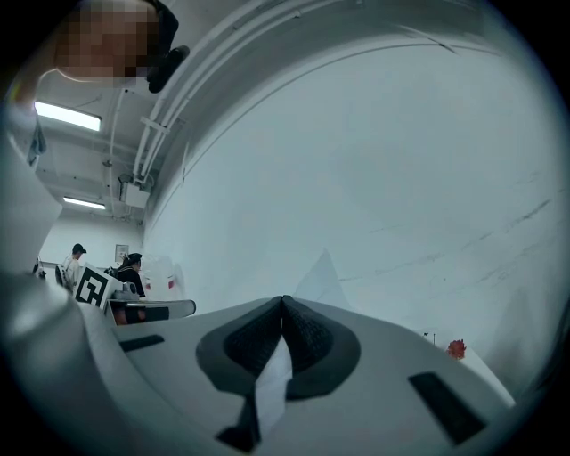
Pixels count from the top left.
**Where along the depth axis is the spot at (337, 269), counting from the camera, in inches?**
about 14.0 in

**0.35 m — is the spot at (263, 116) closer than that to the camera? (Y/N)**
N

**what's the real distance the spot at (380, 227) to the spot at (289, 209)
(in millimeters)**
about 289 mm

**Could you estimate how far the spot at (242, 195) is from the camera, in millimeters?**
about 614 mm

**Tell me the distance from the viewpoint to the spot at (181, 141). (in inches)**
about 66.8 in

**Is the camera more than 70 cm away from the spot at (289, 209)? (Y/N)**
N

